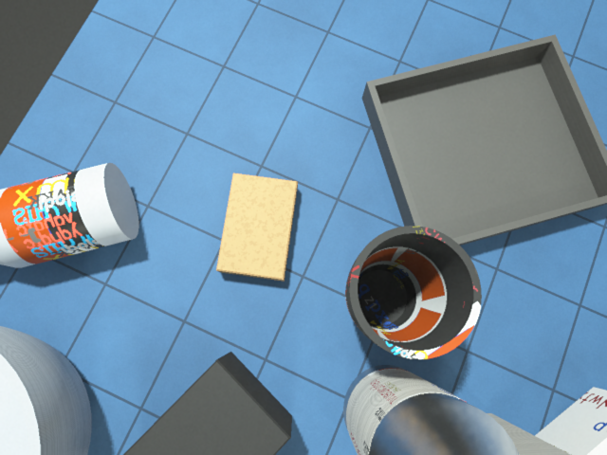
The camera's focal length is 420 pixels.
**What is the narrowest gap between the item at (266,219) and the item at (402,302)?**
4 cm

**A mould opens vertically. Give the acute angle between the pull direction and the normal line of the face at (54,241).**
52 deg

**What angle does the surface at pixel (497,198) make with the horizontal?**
0 deg

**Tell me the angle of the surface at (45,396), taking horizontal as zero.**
88 deg

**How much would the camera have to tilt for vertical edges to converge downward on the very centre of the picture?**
11 deg

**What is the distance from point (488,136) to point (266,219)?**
15 cm

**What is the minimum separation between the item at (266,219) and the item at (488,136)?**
6 cm

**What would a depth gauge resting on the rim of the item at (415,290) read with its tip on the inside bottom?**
8 cm

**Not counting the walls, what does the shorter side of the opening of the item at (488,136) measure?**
10 cm

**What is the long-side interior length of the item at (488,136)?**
12 cm

